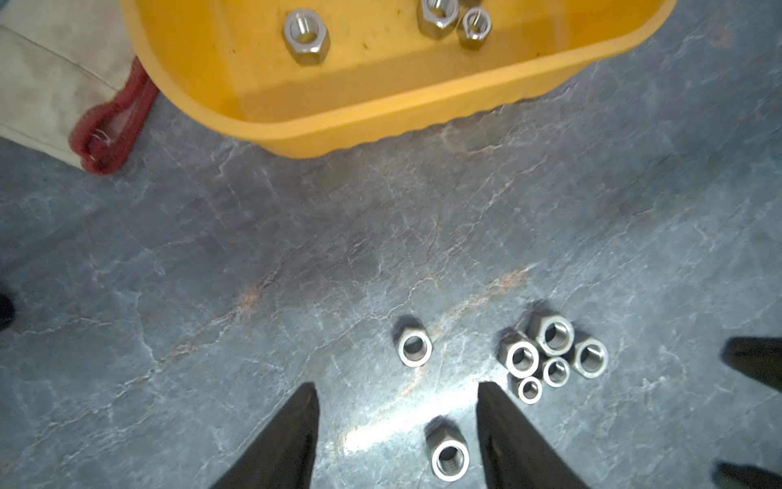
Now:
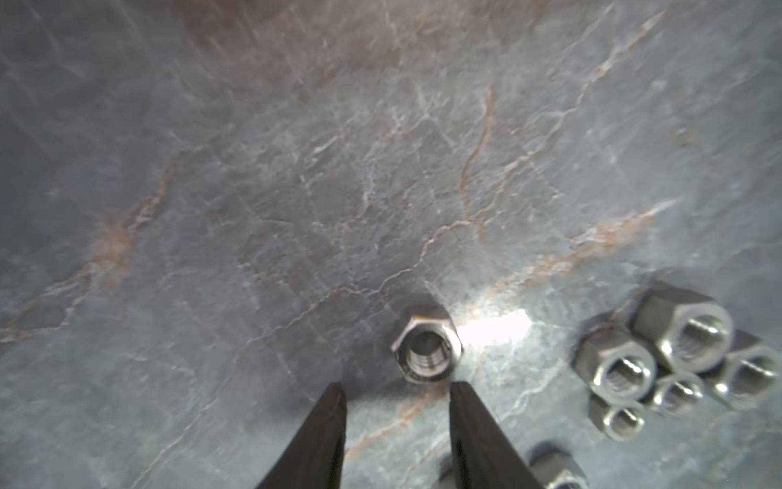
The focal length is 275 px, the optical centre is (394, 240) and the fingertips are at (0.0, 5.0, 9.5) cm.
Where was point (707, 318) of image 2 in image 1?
[558, 324]
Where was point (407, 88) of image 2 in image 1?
[398, 216]
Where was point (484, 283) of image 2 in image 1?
[443, 310]
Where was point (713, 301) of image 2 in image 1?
[559, 314]
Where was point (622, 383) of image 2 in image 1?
[525, 366]
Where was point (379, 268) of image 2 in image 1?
[387, 304]
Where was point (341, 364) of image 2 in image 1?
[366, 361]
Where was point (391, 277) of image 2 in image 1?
[393, 309]
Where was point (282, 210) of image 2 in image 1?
[338, 275]
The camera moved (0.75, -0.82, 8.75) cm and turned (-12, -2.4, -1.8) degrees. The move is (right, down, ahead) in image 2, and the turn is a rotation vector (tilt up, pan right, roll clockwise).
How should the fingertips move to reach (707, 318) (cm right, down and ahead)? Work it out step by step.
Same point in image 1: (558, 324)
Lens distortion: small
Corrected for the turn = (558, 324) rotated by (12, 2.4, 1.8) degrees = (565, 270)
Parallax in x = 565 - 707 = -142 px
Pixels from centre = 565 - 394 = 171 px
Depth = (focal length * move right - pixels from centre * move ahead) / parallax = (275 * 0.75 - 171 * 8.75) / (-142) = (206.25 - 1496.25) / (-142) = -1290 / (-142) = 9.1 cm
Right of the camera ~ 10.4 cm
Down from the camera ~ 2.4 cm
From the fingertips = (right, down, depth) - fingertips = (10.4, 2.4, 9.1) - (0.0, 5.0, 9.5) = (10.4, -2.6, -0.4) cm
Between the fingers? no
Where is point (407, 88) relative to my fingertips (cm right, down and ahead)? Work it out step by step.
Same point in image 1: (398, 216)
Lens distortion: small, but non-square pixels can throw off triangulation
Depth by eye ~ 8.4 cm
Right of the camera ~ 0.4 cm
Down from the camera ~ -4.3 cm
From the fingertips = (right, down, depth) - fingertips = (0.4, -4.3, 8.4) - (0.0, 5.0, 9.5) = (0.4, -9.3, -1.1) cm
Between the fingers? no
